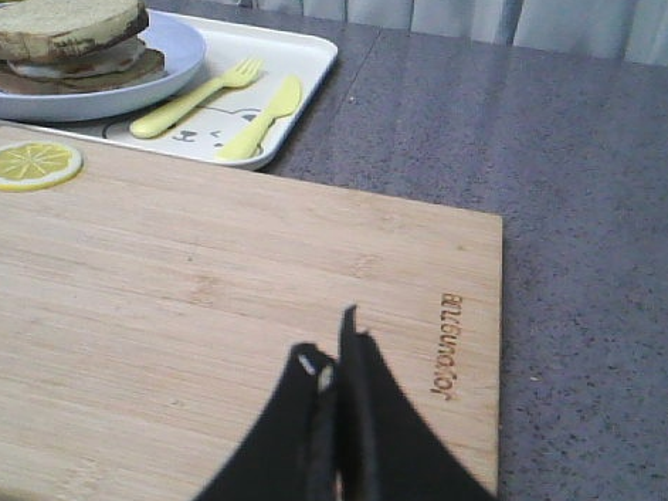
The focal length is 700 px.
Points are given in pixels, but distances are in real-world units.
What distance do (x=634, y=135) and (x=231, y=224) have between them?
1.176ft

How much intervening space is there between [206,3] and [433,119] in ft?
1.146

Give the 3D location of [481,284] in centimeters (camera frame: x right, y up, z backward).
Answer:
(7.5, -1.7, -36.0)

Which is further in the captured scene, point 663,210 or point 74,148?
point 663,210

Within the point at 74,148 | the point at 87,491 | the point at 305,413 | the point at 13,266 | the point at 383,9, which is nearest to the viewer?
the point at 305,413

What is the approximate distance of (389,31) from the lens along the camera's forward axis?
2.395 ft

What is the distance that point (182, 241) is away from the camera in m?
0.369

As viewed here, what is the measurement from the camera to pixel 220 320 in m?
0.323

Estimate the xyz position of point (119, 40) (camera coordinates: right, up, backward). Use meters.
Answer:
(-0.150, 0.147, -0.480)

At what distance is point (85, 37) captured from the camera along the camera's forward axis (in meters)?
0.462

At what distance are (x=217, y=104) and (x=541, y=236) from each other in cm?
26.4

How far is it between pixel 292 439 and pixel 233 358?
0.738 feet

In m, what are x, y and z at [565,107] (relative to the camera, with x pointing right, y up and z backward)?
(0.200, 0.124, -0.604)

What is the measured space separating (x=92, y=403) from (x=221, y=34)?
1.524 ft

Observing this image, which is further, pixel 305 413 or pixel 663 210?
pixel 663 210

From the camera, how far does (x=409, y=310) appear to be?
33.9 cm

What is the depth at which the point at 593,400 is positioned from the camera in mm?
326

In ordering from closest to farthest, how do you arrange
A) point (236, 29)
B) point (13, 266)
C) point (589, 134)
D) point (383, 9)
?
point (13, 266) → point (589, 134) → point (236, 29) → point (383, 9)

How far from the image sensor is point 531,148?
1.746ft

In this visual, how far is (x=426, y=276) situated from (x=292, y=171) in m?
0.149

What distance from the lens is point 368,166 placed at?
1.589 feet

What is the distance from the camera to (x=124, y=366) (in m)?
0.296

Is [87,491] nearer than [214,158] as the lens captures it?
Yes
